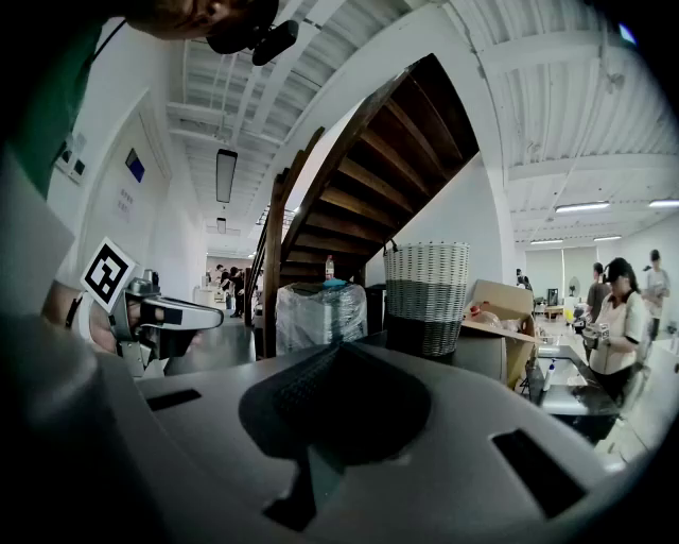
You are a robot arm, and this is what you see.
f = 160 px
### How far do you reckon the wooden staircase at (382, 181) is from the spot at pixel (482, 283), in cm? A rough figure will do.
Close to 132 centimeters.

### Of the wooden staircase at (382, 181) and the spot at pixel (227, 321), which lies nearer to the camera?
The wooden staircase at (382, 181) is closer.

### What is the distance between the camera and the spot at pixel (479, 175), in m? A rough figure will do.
Estimated at 1.29 meters.

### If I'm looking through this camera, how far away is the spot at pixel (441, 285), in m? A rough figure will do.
Maybe 0.50 meters.

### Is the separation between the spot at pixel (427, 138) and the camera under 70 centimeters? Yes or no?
no

